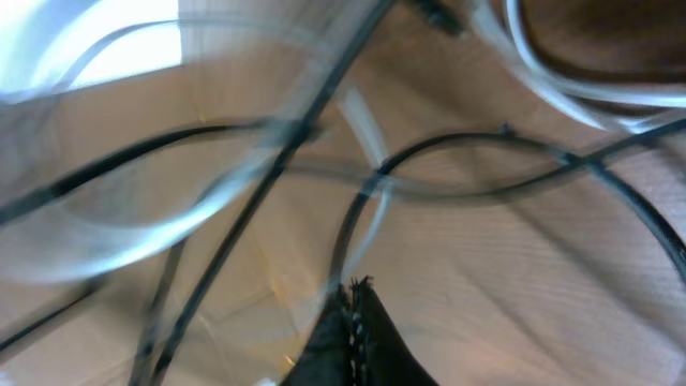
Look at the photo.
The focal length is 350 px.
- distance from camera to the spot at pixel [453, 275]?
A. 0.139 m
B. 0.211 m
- B. 0.211 m
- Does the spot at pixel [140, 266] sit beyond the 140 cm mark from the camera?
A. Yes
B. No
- B. No
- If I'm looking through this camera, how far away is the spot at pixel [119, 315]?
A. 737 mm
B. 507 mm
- A. 737 mm
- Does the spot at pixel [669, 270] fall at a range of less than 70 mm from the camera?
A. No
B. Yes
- A. No
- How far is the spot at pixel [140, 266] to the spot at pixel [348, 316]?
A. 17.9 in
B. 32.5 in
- B. 32.5 in
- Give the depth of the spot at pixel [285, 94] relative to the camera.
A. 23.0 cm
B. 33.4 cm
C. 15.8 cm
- B. 33.4 cm
